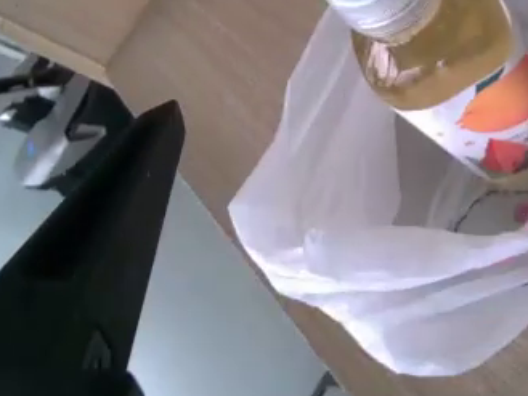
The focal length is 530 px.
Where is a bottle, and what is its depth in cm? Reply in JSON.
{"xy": [446, 61], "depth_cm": 19.8}
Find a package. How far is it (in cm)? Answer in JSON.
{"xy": [432, 257], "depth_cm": 25.2}
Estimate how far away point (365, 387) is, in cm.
30.7
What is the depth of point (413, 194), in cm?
32.7
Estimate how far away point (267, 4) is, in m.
0.490
